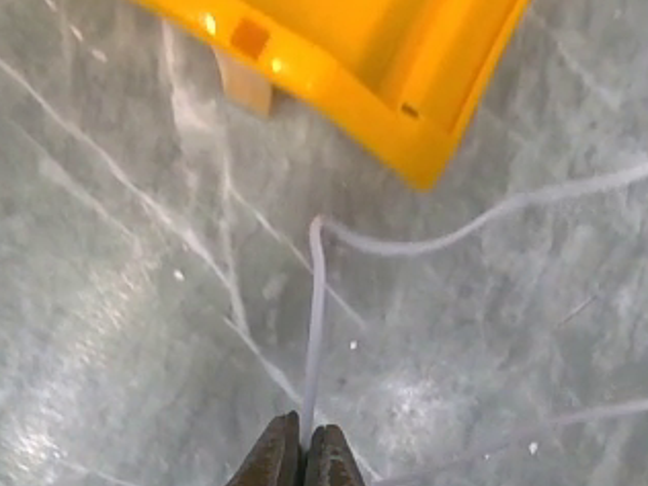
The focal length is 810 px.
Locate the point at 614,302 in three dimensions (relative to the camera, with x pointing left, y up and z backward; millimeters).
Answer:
(-94, -19, -257)

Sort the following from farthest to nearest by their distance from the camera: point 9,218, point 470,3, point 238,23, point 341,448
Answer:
1. point 9,218
2. point 470,3
3. point 238,23
4. point 341,448

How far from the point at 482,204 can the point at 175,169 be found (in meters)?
0.10

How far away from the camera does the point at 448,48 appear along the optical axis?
20.7 centimetres

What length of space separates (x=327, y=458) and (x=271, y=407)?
0.439 ft

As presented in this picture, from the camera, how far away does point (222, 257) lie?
24.6cm

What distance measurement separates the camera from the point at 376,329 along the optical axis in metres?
0.25

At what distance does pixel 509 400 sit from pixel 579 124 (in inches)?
3.55

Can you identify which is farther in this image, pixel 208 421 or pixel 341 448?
pixel 208 421

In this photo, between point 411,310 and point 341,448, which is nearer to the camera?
point 341,448

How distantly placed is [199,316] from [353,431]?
0.198 feet

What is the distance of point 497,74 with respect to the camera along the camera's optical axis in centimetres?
25.3

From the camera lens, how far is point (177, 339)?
0.24 m

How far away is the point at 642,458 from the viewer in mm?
258

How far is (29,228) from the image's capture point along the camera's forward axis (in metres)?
0.24

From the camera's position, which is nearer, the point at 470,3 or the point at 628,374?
the point at 470,3

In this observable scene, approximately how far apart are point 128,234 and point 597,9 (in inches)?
6.30

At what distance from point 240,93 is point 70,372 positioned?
0.10 metres

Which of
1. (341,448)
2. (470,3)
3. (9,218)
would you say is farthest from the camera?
(9,218)

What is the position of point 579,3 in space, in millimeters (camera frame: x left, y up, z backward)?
(-79, 73, -256)

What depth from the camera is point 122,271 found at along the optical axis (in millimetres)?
244

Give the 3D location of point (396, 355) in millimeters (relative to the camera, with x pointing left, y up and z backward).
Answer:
(-23, -36, -251)

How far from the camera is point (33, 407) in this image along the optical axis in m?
0.24
